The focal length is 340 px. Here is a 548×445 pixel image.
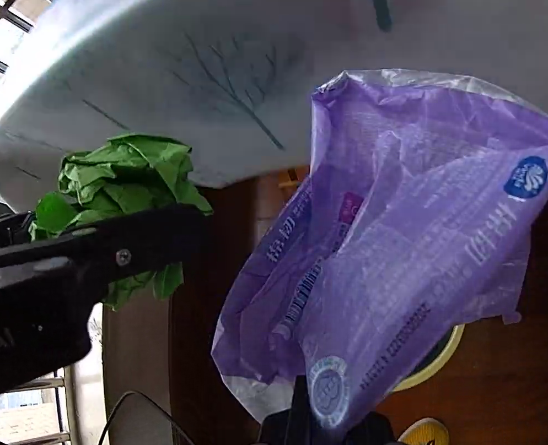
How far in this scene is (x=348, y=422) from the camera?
0.073 meters

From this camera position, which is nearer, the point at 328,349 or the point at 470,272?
the point at 470,272

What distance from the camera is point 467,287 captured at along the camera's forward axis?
62 millimetres

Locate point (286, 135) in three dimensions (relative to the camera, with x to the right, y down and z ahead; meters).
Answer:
(0.007, -0.059, 0.224)

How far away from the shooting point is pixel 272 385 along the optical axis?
112 mm

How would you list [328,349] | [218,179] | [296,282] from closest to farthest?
[328,349]
[296,282]
[218,179]

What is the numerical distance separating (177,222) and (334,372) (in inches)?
2.74

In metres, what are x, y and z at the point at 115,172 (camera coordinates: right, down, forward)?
(-0.061, -0.022, 0.119)

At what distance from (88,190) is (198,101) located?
0.098 metres

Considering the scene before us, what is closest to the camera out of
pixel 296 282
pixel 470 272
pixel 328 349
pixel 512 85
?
pixel 470 272

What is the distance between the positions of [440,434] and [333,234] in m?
0.651

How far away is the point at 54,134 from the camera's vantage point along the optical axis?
206 millimetres

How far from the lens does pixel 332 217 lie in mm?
106

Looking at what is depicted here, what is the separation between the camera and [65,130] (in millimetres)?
203

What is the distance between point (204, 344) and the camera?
0.806 m

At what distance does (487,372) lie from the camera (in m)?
0.529

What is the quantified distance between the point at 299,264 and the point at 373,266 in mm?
31

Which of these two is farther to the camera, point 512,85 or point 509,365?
point 509,365

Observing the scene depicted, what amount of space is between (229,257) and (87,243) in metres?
0.775

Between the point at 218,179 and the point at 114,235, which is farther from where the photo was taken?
the point at 218,179

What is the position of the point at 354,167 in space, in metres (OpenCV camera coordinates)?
(0.025, -0.018, 0.104)

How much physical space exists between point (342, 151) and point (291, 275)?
1.73 inches

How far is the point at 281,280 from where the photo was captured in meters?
0.112
